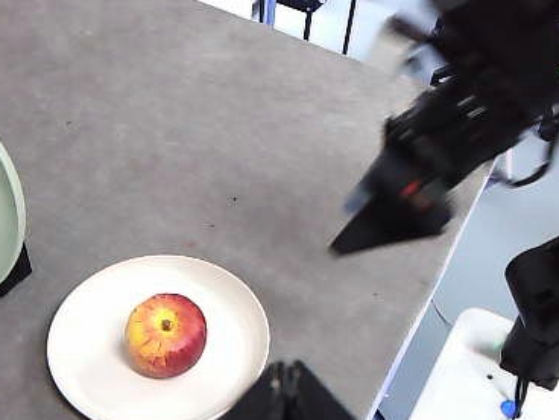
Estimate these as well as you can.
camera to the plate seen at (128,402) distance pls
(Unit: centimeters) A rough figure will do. The plate seen at (128,402) sits about 60 cm away.
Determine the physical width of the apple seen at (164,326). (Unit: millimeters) Looks like 70 mm.
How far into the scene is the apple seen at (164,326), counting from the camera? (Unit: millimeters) Around 606 mm.
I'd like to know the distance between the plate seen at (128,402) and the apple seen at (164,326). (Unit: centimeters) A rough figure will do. Best guess: 7 cm.
